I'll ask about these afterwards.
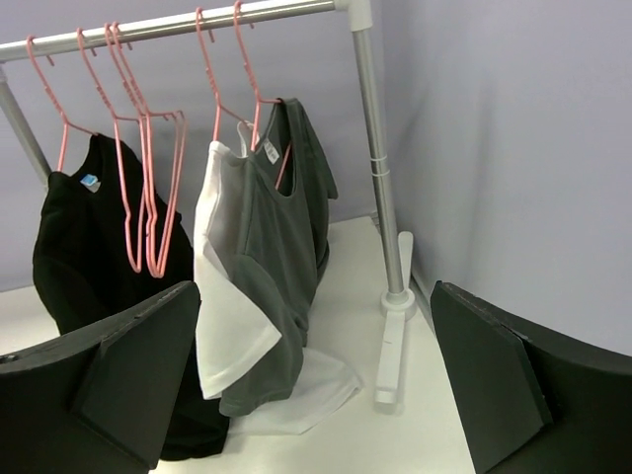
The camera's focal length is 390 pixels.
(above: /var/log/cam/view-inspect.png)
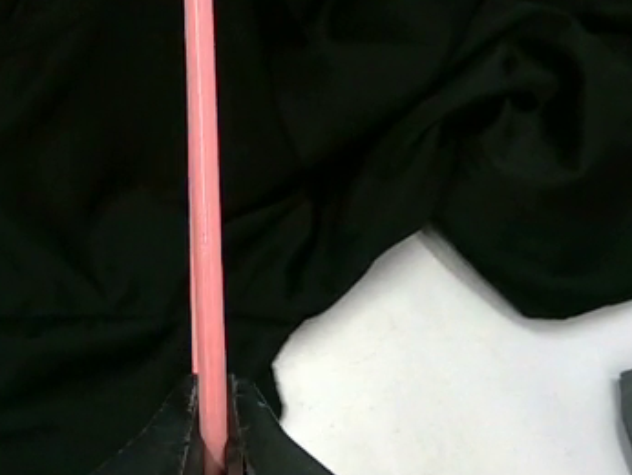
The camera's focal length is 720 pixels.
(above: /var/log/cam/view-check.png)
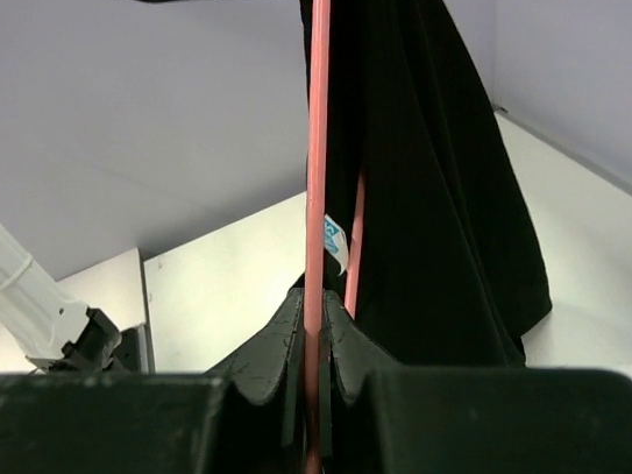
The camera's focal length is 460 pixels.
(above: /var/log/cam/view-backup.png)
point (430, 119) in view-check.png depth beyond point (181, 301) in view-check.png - 5.4 centimeters
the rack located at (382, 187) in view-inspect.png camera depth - 50.8 centimeters
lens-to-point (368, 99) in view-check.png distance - 40.0 centimeters
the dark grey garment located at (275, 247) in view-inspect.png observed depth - 45.5 centimeters
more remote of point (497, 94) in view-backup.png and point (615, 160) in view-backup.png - point (497, 94) in view-backup.png
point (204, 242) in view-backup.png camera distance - 79.2 centimeters
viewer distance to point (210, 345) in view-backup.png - 62.8 centimeters
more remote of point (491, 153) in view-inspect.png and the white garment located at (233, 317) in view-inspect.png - point (491, 153) in view-inspect.png
